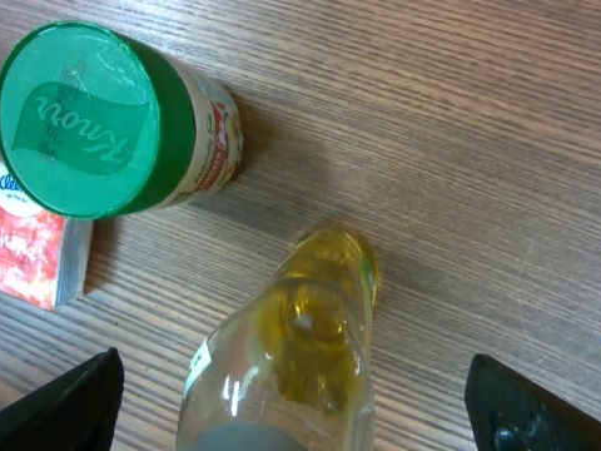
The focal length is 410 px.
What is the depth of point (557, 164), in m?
0.182
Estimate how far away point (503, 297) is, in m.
0.196
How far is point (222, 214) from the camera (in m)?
0.219
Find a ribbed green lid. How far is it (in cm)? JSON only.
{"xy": [93, 112], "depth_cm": 13.3}
